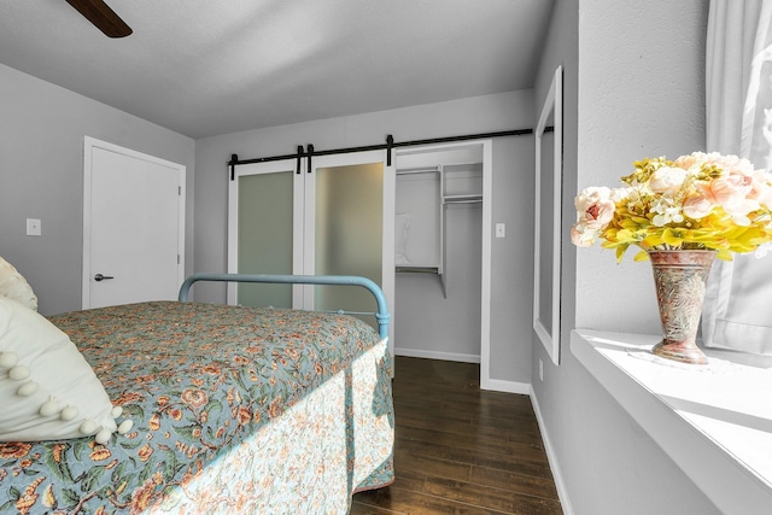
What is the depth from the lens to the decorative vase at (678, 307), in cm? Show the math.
Edges: (683, 250), (683, 363)
Physical size across the line of sight ≈ 26.5 cm
Apparent size = 363 - 250 = 113 px
Focal length ≈ 340 px
Depth = focal length * physical size / apparent size = 340 * 26.5 / 113 = 79.7 cm
